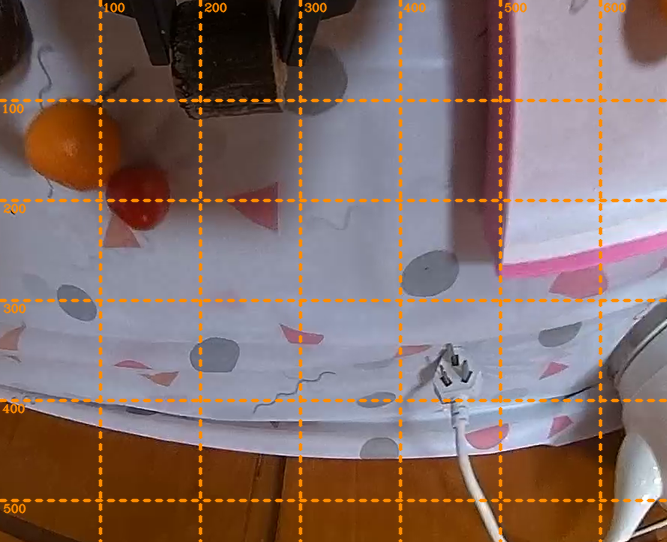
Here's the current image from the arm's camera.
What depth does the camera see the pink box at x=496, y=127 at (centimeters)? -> 15.1
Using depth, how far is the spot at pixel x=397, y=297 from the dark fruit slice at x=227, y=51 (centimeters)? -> 16.8
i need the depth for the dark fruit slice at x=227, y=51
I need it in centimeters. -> 9.5
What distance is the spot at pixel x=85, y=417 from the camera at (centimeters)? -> 38.1
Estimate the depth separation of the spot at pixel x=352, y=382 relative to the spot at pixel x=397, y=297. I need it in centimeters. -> 8.3
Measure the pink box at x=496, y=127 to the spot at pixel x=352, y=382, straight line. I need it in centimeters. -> 21.6
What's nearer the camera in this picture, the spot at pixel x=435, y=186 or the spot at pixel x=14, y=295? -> spot at pixel x=435, y=186
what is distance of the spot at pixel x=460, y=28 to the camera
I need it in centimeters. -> 13.7
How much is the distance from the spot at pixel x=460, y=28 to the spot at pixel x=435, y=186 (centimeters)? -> 6.9
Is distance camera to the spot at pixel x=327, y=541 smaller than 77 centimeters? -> yes
